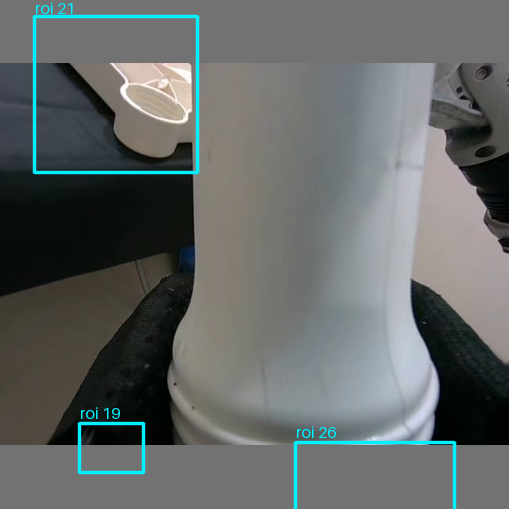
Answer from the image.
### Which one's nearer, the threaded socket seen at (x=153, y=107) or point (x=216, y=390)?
point (x=216, y=390)

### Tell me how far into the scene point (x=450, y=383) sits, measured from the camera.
about 6.0 cm

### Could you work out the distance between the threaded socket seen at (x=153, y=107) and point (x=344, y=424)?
about 31.6 cm

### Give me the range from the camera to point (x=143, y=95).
about 29.6 cm

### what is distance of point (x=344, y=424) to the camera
about 5.2 cm

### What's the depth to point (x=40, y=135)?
about 24.0 cm

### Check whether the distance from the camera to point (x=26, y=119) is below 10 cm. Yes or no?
no

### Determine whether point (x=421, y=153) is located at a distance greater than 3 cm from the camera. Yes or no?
yes

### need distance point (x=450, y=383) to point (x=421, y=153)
about 4.4 cm

